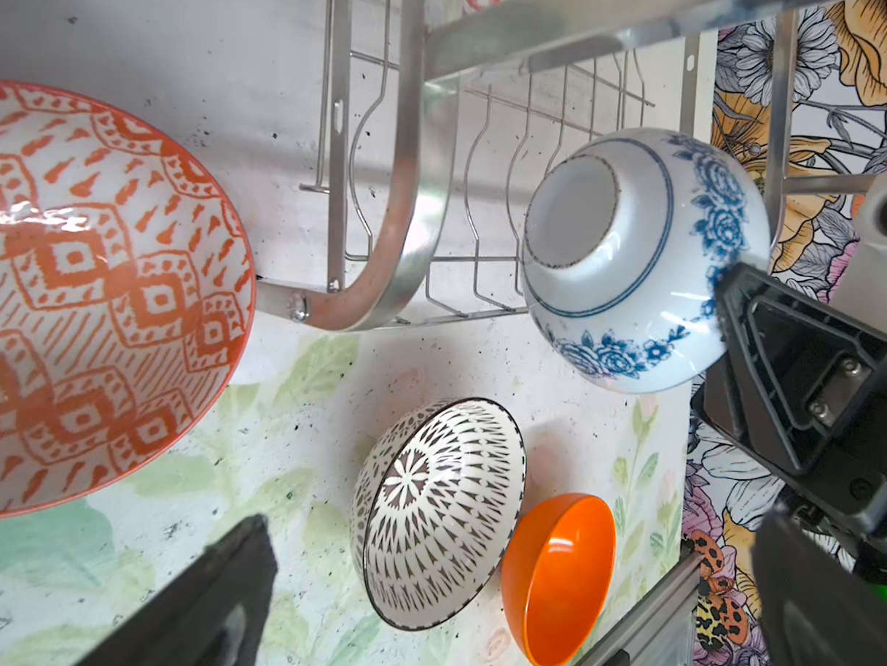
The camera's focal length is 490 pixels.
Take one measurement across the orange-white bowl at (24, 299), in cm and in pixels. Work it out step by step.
True size ~ 11.6 cm
Opposite edges: (44, 87), (44, 508)
Size in the image = 508 - 87 = 421 px
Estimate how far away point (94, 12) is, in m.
0.19
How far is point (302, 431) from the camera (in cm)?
26.2
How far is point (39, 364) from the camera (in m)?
0.18
